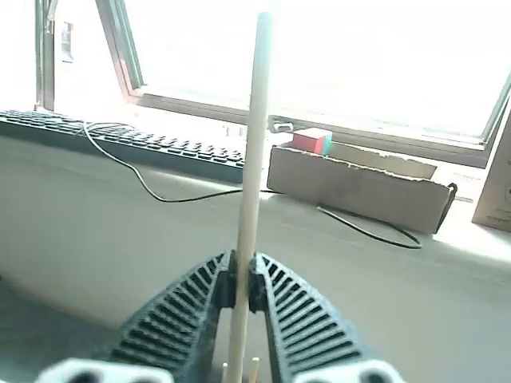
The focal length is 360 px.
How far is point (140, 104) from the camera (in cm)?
89.5
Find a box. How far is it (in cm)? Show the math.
Position in the image: (354, 183)
Endpoints: (271, 157), (449, 204)
Size in the image = sqrt((449 - 271)^2 + (204 - 157)^2) = 184 px
Actual size: about 18.0 cm
Distance from the camera = focal length * actual size / size in the image = 360 * 18.0 / 184 = 35.2 cm
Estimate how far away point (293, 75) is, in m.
0.756
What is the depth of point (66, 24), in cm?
71.2
